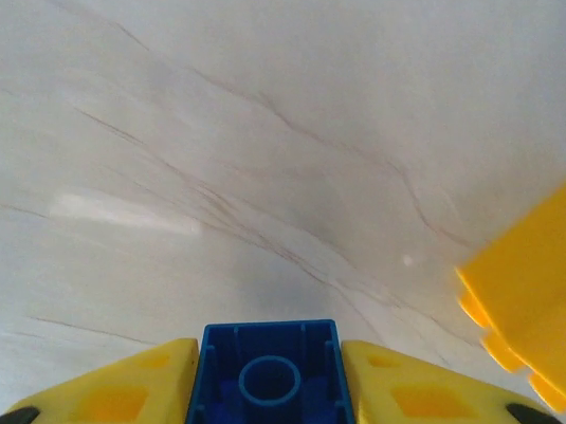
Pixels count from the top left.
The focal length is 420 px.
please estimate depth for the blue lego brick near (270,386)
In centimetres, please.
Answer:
~8.9 cm
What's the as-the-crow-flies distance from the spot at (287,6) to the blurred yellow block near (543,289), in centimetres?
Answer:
~8.6 cm
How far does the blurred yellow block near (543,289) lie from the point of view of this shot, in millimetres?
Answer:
~96 mm
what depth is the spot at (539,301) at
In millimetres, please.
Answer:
~95 mm
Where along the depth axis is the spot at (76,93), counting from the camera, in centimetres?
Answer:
~10.3 cm
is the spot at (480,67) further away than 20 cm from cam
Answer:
no
